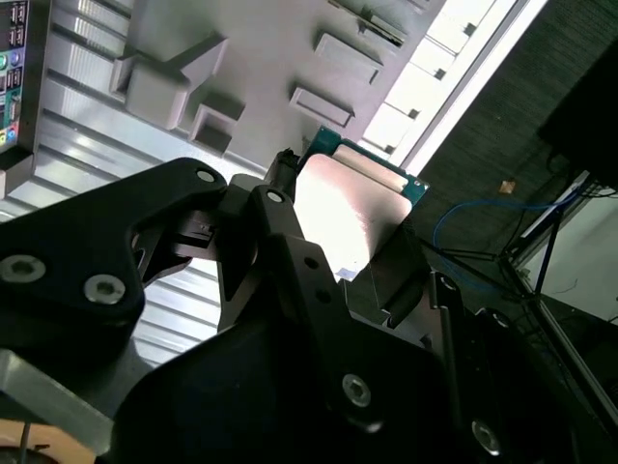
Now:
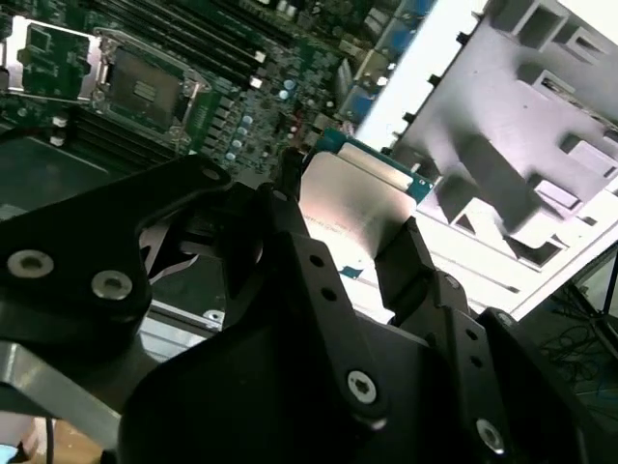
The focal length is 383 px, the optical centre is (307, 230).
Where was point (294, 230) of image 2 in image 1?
on the gripper
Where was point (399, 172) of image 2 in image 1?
moved
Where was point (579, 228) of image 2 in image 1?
hidden
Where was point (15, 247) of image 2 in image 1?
on the gripper
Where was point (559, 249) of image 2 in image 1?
hidden
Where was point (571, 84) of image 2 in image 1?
out of view
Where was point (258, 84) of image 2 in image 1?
out of view
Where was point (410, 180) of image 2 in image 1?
moved
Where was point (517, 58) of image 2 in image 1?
out of view
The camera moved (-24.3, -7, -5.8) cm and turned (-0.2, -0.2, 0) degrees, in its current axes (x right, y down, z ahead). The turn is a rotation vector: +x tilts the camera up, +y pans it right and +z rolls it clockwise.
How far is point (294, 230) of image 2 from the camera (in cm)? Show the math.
In image 1: it moves with the camera, so can't triangulate
Estimated depth ≈ 10.1 cm
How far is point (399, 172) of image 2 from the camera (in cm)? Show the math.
In image 1: it moved, so can't triangulate
Estimated depth ≈ 14.5 cm
